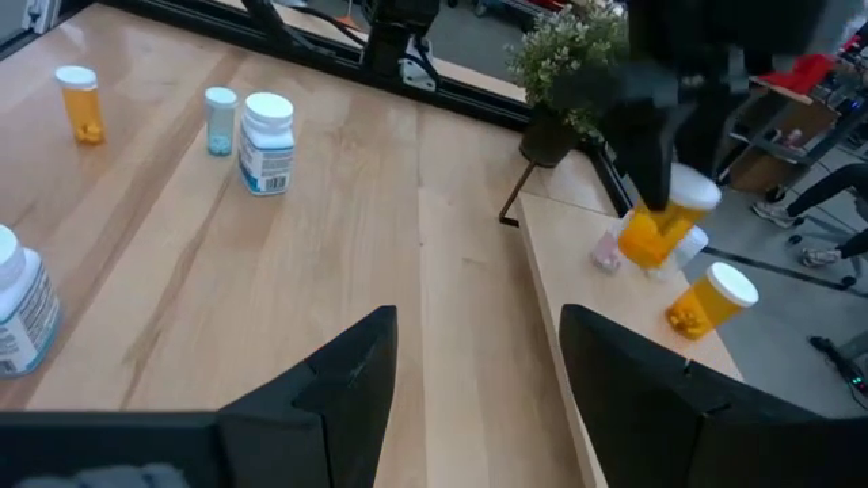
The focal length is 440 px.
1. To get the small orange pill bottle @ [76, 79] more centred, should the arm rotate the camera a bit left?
yes
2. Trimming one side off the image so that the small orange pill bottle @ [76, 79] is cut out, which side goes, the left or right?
left
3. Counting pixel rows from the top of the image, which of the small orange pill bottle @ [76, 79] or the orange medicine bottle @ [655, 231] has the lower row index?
the small orange pill bottle
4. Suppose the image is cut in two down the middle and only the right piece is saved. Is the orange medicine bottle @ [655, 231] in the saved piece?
yes
